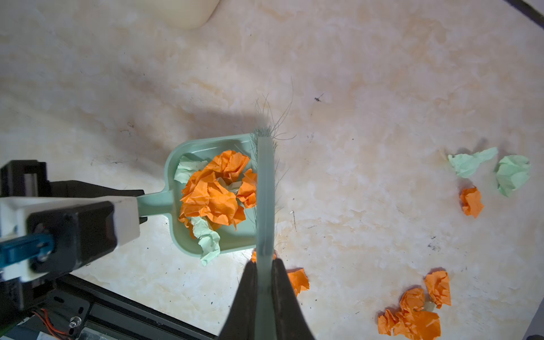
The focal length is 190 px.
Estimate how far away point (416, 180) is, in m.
0.33
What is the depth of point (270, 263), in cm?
9.2
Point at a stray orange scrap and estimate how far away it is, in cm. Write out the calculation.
Position in the image: (471, 195)
Endpoints: (469, 188), (475, 218)
Apparent size = √((475 - 469)² + (218 - 188)²) = 31 px
Actual size ≈ 5.6 cm
Depth = focal length × actual size / apparent size = 190 × 5.6 / 31 = 34.3 cm
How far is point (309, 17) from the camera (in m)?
0.30
